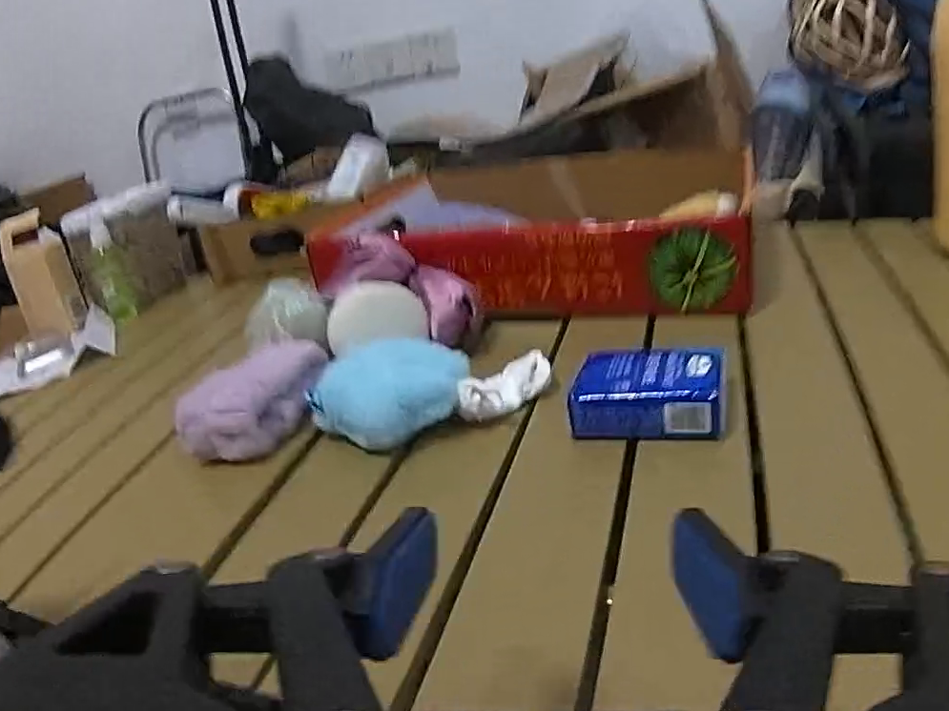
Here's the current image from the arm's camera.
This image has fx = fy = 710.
To sit at the horizontal centre of the frame, the blue rectangular packet at (646,394) should move left.
In this picture, the pink crumpled cloth at (448,300) is positioned, with respect to the blue rectangular packet at (646,394), to the left.
Moving the pink crumpled cloth at (448,300) over to the red shallow cardboard box at (601,265) requires a horizontal shift in the frame to the right.
The vertical direction in the picture that takes the red shallow cardboard box at (601,265) to the small white sock at (505,386) is down.
Considering only the image's vertical axis, the way the blue rectangular packet at (646,394) lies from the red shallow cardboard box at (601,265) is down.
Relative to the pink crumpled cloth at (448,300), the small white sock at (505,386) is, in the camera's directions, 0.040m right, 0.051m down and 0.056m back.
